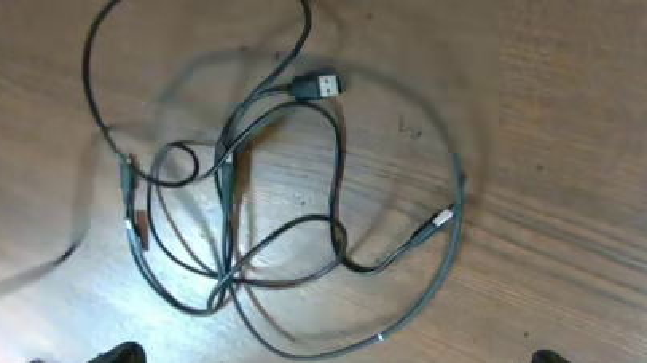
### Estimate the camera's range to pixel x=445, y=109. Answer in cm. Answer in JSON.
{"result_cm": 27.8}

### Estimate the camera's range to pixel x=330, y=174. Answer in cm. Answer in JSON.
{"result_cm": 32.7}

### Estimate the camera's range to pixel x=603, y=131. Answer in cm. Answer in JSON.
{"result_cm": 24.0}

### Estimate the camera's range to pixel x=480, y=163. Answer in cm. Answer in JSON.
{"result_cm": 27.5}

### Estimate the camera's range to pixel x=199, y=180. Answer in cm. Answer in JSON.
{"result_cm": 39.0}

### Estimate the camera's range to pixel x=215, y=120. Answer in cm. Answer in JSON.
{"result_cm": 36.6}

